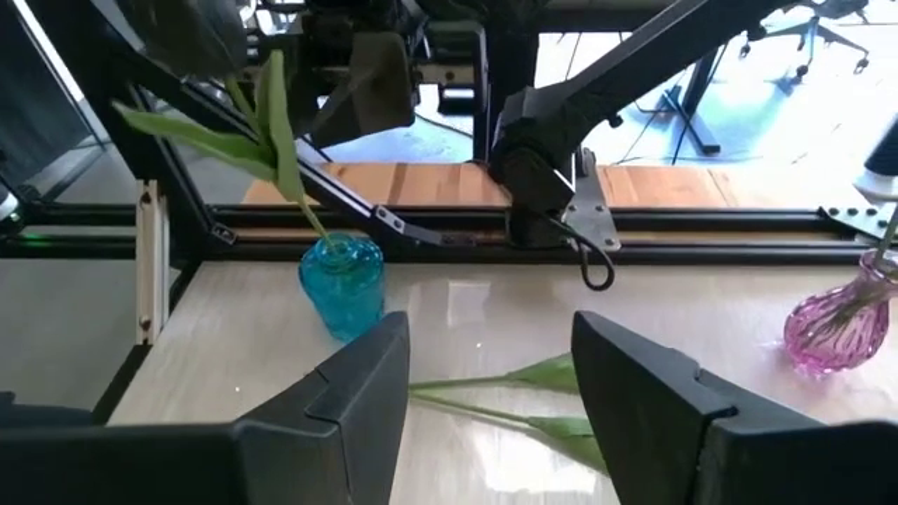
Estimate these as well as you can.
**Locate the blue vase and estimate the distance from the camera (inches).**
column 340, row 282, 14.5 inches

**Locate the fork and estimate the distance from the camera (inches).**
The camera can't see the fork from here.

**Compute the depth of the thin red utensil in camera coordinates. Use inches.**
I can't find the thin red utensil in this picture.

